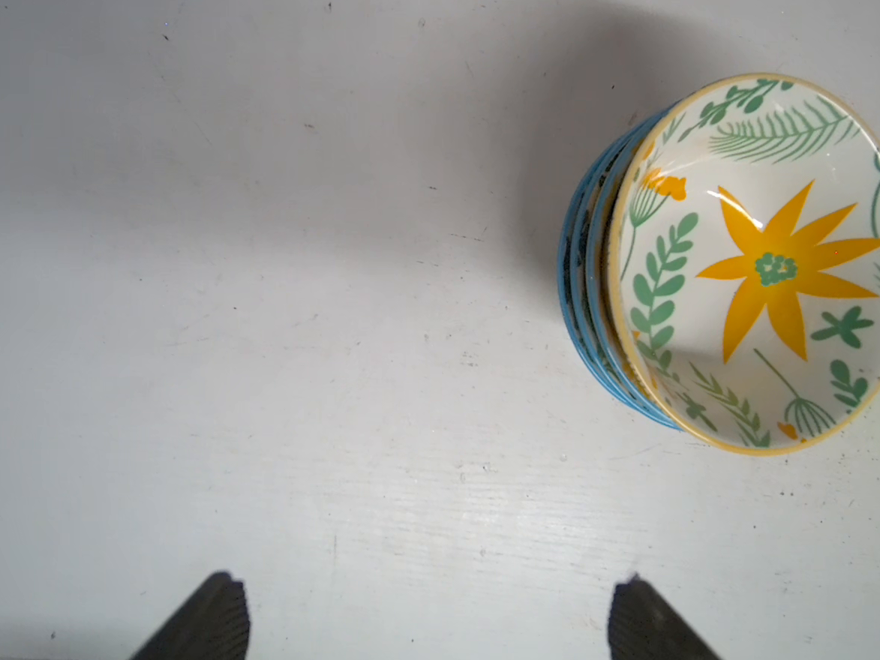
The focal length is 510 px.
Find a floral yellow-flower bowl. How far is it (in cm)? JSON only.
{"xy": [759, 280], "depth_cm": 21.9}
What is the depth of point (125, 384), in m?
0.226
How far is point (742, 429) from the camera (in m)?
0.177
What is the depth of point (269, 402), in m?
0.236
